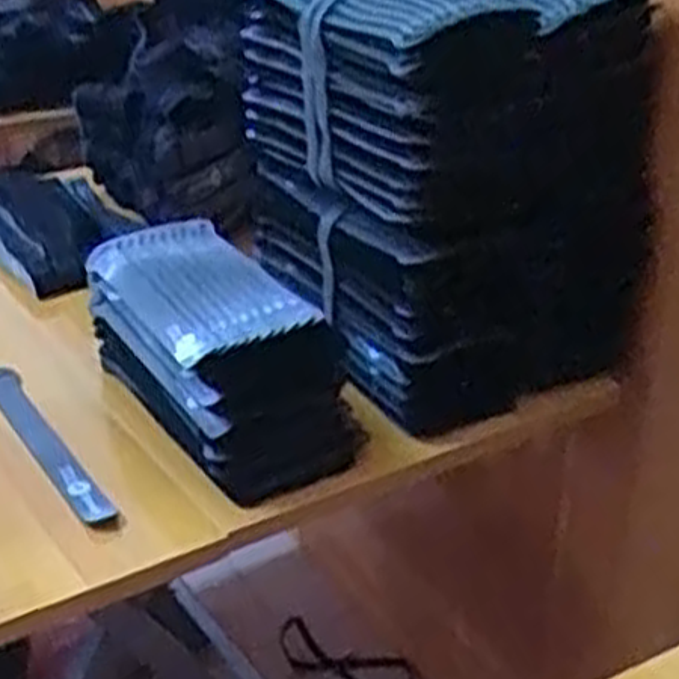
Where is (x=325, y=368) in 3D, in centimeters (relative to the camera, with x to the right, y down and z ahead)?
(-0.8, 1.6, 63.1)

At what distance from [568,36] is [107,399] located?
37.9 centimetres

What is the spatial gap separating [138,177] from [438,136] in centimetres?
38.7

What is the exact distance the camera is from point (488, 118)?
63.8cm

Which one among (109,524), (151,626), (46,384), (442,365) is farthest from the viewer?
(151,626)

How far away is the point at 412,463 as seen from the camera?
68.0 centimetres

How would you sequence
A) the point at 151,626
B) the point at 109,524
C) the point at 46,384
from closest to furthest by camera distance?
the point at 109,524 → the point at 46,384 → the point at 151,626

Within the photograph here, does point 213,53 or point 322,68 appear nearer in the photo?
point 322,68

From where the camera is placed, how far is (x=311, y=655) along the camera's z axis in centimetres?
123.3

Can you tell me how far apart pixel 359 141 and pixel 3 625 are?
13.37 inches

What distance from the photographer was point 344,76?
26.41 inches

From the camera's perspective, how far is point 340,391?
64.6cm

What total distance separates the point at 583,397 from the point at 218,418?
26.1 centimetres

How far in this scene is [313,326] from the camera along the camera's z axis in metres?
0.62

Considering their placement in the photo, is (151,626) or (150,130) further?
(151,626)

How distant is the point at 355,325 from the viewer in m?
0.73

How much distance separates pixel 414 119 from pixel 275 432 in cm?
18.7

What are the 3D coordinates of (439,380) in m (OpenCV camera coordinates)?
(0.062, 0.026, 0.713)

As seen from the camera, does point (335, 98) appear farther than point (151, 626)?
No

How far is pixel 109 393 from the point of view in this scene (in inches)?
30.86

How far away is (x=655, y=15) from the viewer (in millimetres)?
687

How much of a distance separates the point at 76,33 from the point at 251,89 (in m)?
0.70

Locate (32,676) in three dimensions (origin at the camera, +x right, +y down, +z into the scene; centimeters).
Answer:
(-29.3, 32.2, 106.4)
